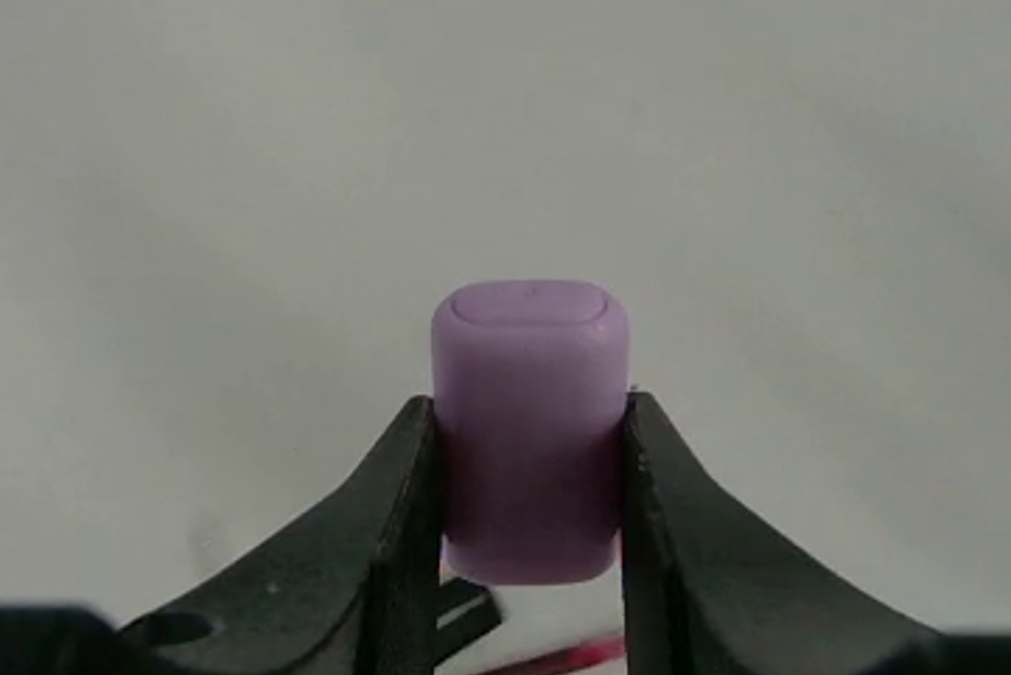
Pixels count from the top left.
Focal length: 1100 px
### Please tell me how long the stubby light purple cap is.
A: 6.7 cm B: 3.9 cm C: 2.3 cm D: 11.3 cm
B

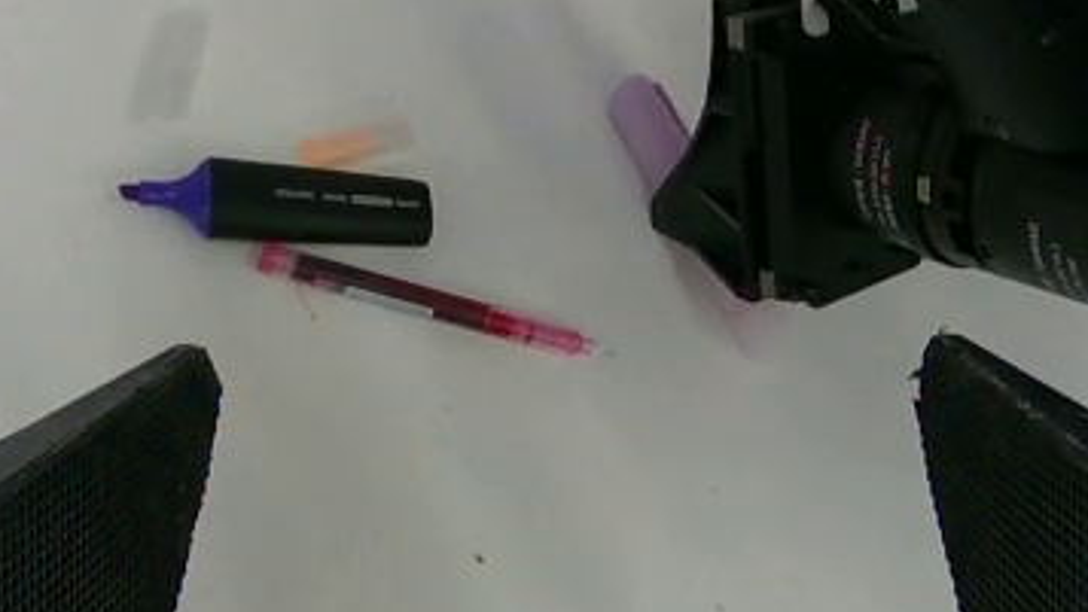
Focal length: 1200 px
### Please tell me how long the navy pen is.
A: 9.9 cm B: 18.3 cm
A

